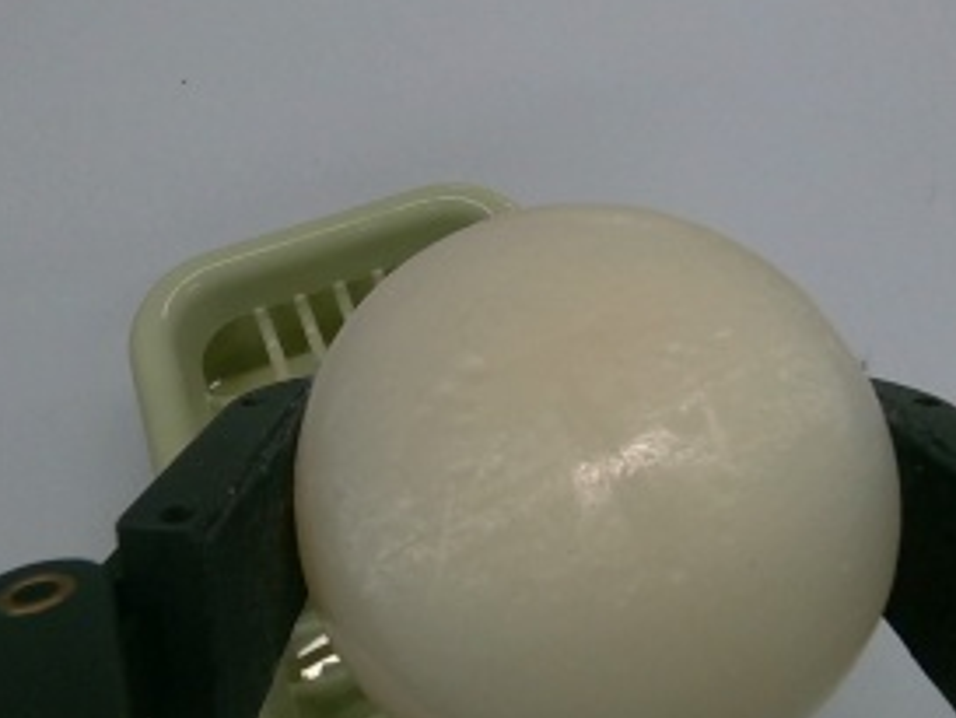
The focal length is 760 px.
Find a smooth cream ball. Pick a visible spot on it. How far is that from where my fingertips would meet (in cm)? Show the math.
Where the fingertips would meet: at (562, 432), depth ~ 11.4 cm
Smooth cream ball: at (597, 485), depth ~ 6.9 cm
Ahead = object depth - fingertip depth = 6.9 - 11.4 = -4.5 cm
Right of the fingertips ~ -0.1 cm
Down from the fingertips ~ 0.2 cm
Distance = sqrt(ahead**2 + right**2 + down**2) = sqrt((-4.5)**2 + (-0.1)**2 + 0.2**2) = 4.5 cm
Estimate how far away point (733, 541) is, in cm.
6.9
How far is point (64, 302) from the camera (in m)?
0.184
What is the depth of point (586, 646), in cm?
6.7
